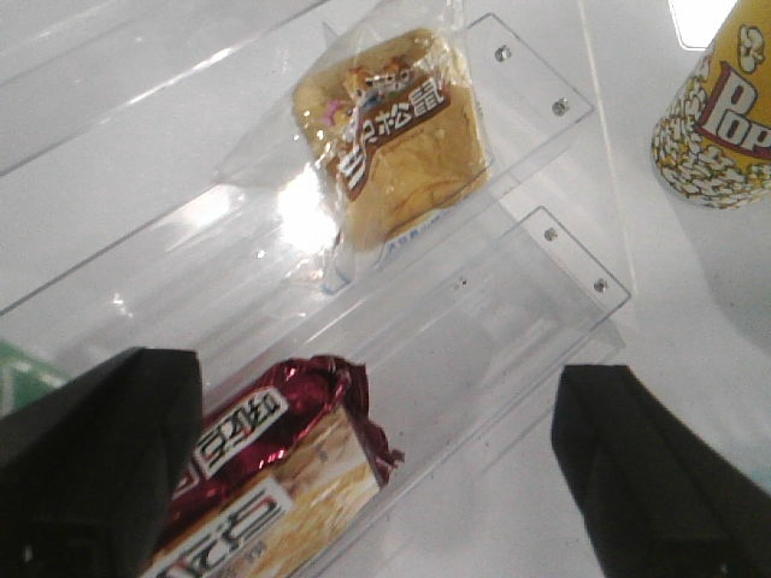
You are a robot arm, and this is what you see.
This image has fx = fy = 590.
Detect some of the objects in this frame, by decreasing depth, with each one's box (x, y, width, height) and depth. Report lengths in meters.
- clear plastic tray: [0, 0, 629, 573], 0.427 m
- popcorn cup: [652, 0, 119, 208], 0.372 m
- bread in plastic wrapper: [294, 29, 194, 221], 0.228 m
- bread in plastic wrapper: [142, 355, 259, 223], 0.222 m
- green object: [0, 341, 69, 74], 0.191 m

